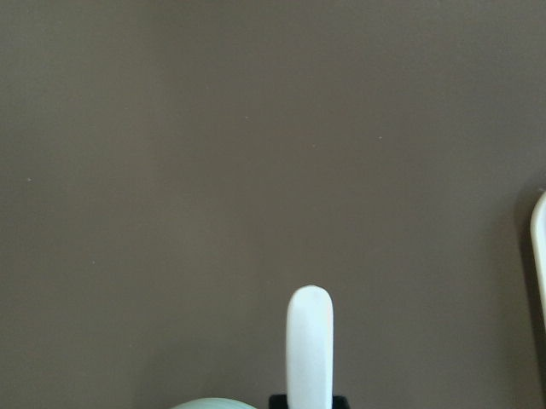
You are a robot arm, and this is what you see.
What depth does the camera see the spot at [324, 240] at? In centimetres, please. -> The spot at [324, 240] lies at roughly 27.1 centimetres from the camera.
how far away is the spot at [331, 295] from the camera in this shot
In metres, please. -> The camera is separated from the spot at [331, 295] by 0.272 metres.
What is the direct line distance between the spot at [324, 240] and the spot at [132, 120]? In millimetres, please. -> The distance separating the spot at [324, 240] and the spot at [132, 120] is roughly 176 millimetres.
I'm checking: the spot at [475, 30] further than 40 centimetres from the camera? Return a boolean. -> False
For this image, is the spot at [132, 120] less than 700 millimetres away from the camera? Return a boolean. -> True
